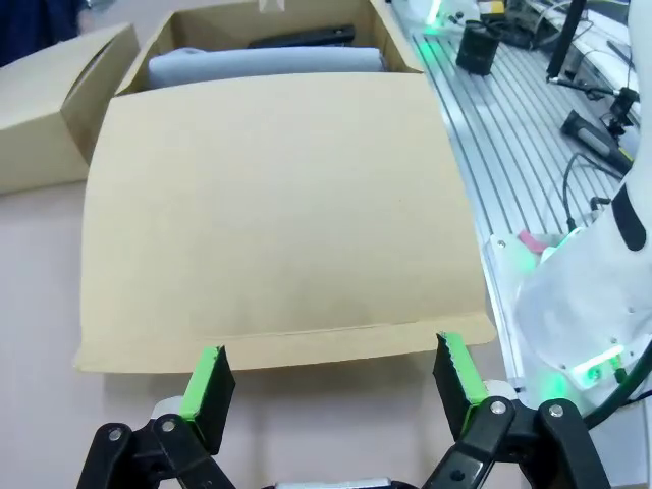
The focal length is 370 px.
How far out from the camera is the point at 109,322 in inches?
7.16

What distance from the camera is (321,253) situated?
19.9cm

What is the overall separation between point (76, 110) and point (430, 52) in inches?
27.46

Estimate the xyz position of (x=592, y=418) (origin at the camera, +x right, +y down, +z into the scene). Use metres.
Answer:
(0.300, 0.189, 0.307)

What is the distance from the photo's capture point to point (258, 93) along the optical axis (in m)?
0.240

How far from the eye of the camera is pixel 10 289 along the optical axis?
23.7 centimetres

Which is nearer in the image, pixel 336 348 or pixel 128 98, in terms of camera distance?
pixel 336 348

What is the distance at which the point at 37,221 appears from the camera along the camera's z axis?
0.905 feet

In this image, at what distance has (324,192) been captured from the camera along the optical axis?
0.212 meters

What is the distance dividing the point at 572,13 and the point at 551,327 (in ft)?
1.594

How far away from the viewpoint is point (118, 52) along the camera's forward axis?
0.310 meters

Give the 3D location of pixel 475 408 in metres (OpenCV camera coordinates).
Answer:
(0.043, 0.045, 0.093)

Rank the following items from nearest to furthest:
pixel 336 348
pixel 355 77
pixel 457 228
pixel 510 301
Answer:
pixel 336 348 < pixel 457 228 < pixel 355 77 < pixel 510 301

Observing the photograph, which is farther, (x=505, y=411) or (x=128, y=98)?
(x=128, y=98)

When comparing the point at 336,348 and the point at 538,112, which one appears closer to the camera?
the point at 336,348

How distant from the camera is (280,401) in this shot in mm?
211

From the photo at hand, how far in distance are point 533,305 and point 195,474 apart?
0.368 m

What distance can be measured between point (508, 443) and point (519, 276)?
362mm

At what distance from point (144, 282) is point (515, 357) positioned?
1.186 feet

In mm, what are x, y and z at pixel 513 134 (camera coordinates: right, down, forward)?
(330, -202, 569)

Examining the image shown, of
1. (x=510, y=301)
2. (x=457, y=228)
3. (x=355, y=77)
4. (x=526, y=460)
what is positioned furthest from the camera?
(x=510, y=301)

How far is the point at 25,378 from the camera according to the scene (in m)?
0.201

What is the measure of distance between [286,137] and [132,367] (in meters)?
0.163
